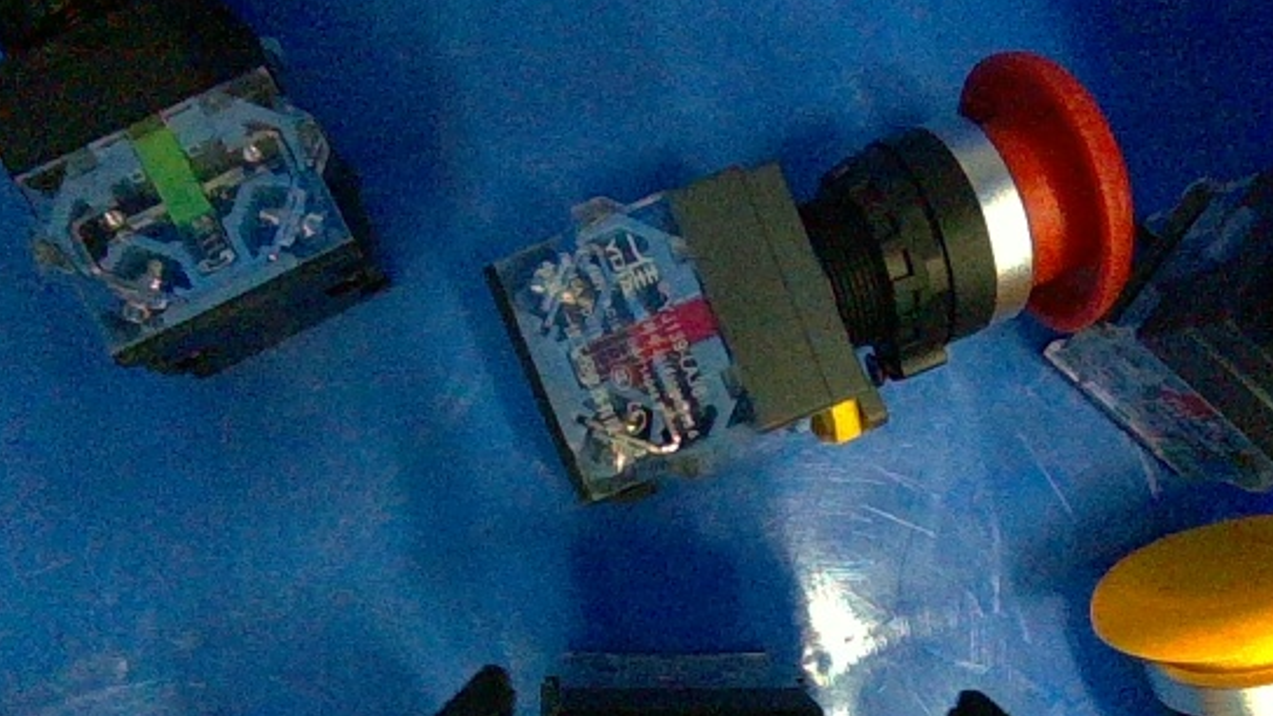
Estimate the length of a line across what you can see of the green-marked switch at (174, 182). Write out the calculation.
Physical size ≈ 1.3 cm
Endpoints: (145, 123), (196, 226)
Apparent size = √((196 - 145)² + (226 - 123)²) = 115 px
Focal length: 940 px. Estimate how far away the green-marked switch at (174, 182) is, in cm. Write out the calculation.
Depth = focal length · physical size / apparent size = 940 · 1.3 / 115 = 10.6 cm
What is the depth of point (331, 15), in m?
0.137
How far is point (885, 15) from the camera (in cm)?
14.2
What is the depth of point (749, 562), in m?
0.140
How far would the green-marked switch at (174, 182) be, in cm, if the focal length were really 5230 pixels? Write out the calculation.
Depth = focal length · physical size / apparent size = 5230 · 1.3 / 115 = 59.1 cm
